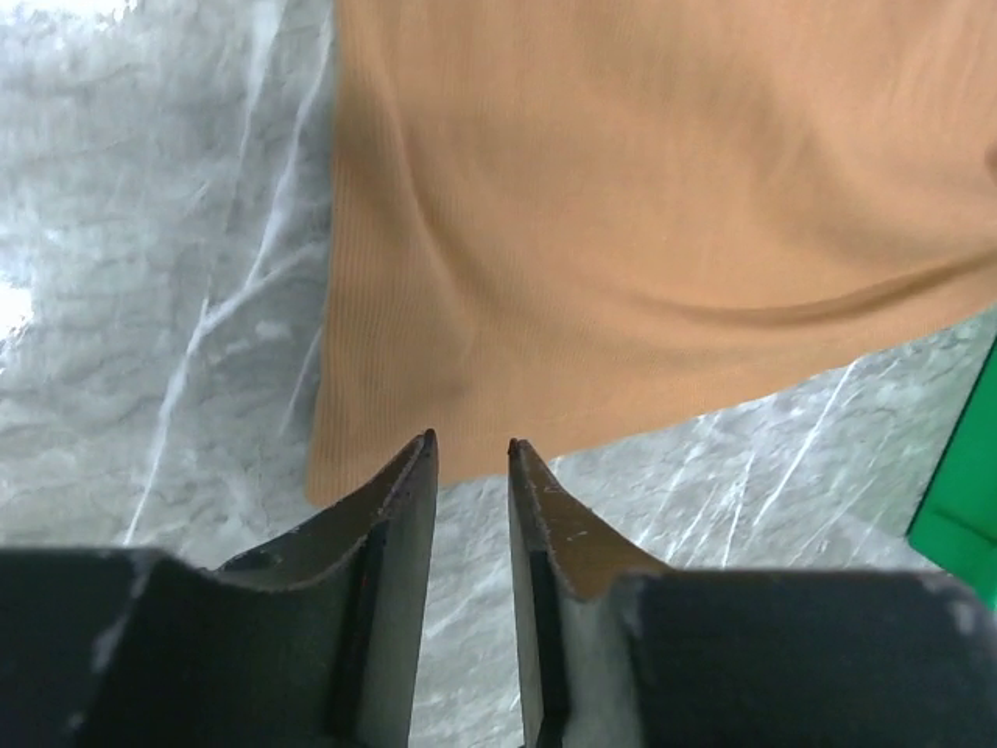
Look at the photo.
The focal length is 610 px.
Operator: Want the green tray at 954,529 closer to the image centre? Push it from which side, right or left?
Robot: right
Operator: To centre the green tray at 954,529 in the frame, would a left or right pan of the camera help?
Robot: right
